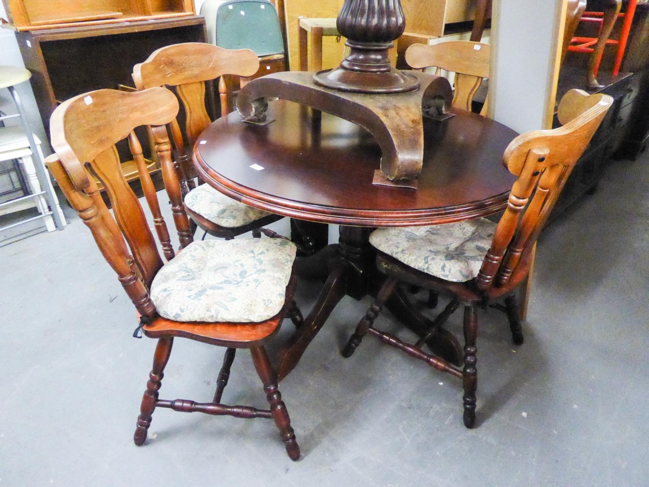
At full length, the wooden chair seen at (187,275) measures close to 1.10 meters.
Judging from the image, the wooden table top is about 0.87 meters long.
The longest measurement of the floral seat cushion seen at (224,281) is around 0.39 meters.
